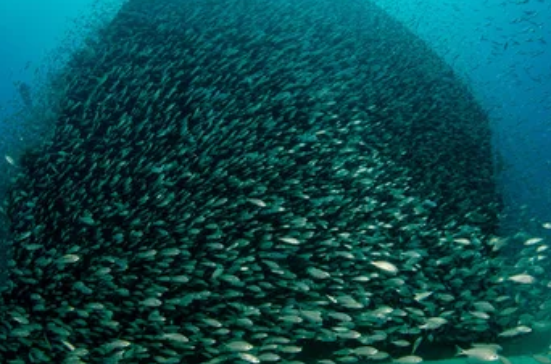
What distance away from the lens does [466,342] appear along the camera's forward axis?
7.03 meters

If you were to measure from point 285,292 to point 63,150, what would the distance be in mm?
3728

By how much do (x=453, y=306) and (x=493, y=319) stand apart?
2.47ft

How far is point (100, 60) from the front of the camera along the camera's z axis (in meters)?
7.40

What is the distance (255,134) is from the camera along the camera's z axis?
277 inches

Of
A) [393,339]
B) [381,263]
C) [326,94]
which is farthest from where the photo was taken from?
[326,94]

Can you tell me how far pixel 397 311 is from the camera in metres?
5.60

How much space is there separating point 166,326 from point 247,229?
160 centimetres

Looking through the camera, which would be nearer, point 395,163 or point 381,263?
point 381,263

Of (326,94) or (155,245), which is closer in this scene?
(155,245)

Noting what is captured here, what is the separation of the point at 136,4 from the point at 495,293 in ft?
24.9

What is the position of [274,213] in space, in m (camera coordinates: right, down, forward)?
(-0.02, 0.43, 6.41)

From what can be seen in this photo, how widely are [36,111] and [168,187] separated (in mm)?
2986

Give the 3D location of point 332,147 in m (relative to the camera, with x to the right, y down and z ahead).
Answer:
(0.88, -0.54, 7.29)

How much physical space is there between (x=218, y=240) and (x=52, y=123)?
321 centimetres

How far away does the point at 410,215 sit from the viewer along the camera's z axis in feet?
24.3

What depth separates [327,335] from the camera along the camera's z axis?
549 cm

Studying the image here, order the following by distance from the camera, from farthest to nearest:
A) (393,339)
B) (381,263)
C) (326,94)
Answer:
(326,94)
(393,339)
(381,263)

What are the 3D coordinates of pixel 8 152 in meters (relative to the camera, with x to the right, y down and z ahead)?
(-4.23, -0.47, 7.14)

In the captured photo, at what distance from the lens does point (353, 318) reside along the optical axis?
6251 mm

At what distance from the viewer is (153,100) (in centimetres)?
708

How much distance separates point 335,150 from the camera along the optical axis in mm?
7270
